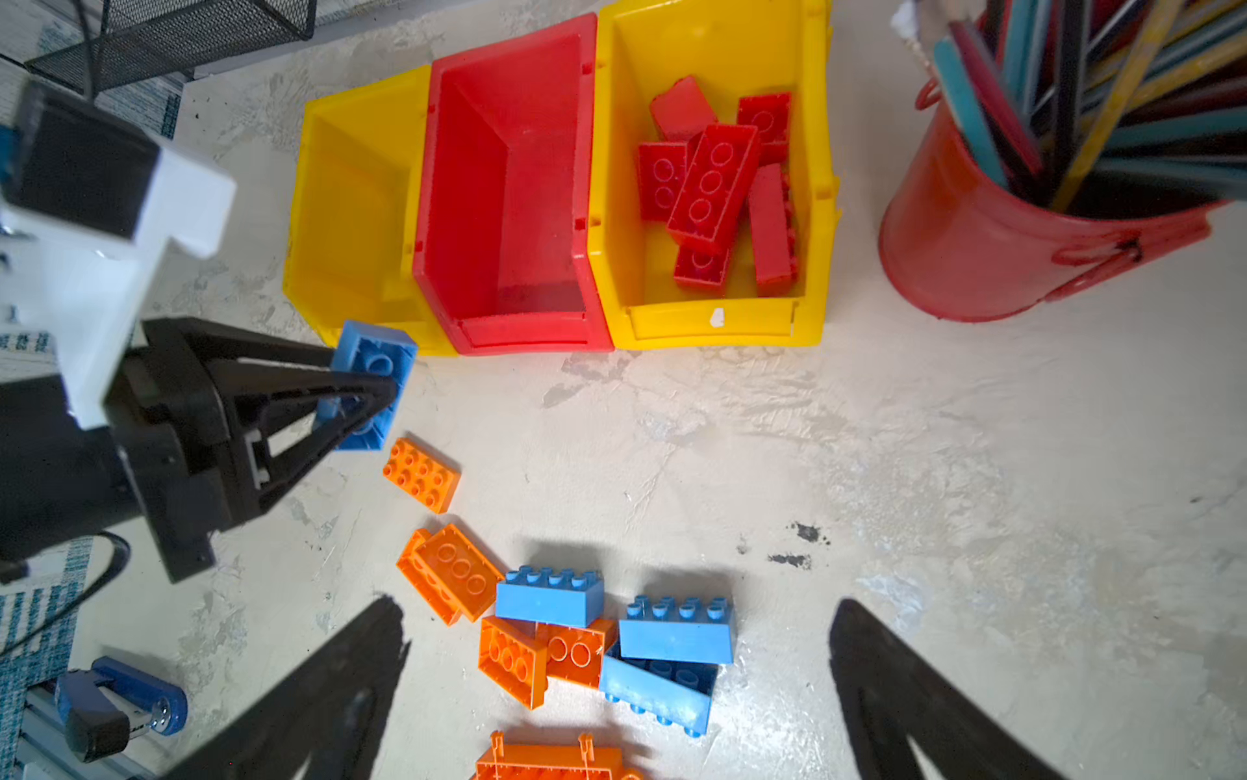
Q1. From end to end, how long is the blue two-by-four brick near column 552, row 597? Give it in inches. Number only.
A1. 2.8

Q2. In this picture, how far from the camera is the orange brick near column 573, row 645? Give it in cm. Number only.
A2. 27.5

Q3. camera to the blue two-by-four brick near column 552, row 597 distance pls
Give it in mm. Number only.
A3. 273

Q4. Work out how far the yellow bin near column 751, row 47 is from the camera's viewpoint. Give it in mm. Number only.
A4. 259

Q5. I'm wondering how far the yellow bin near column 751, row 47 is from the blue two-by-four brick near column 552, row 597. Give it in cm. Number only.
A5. 33.2

